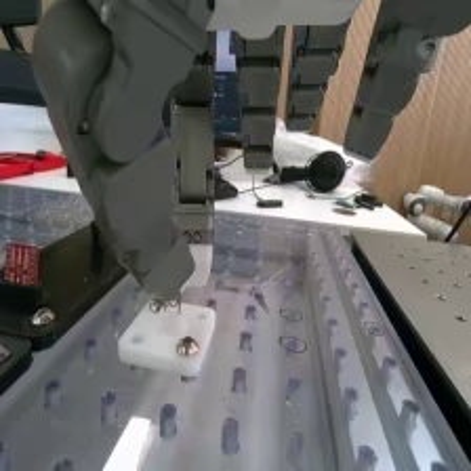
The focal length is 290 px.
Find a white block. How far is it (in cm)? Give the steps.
Location: (152, 339)
Edge pixels: (128, 327), (208, 344)
Size in pixels = √((208 − 128)² + (344 − 327)²) = 82 px
Real size ≈ 4.0 cm
Depth = focal length × real size ÷ size in pixels = 290 × 4.0 ÷ 82 = 14.1 cm
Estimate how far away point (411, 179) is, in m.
2.330
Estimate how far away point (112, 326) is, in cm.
15.2
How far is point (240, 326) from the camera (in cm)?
16.2
